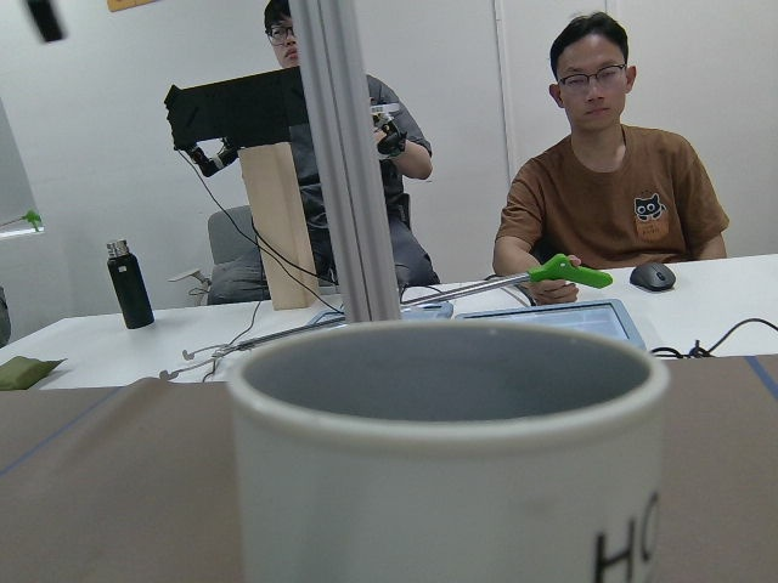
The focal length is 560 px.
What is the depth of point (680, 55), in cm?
219.6
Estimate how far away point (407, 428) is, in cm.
7.9
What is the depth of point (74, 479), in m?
0.583
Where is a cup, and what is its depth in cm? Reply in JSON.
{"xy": [415, 452], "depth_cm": 7.8}
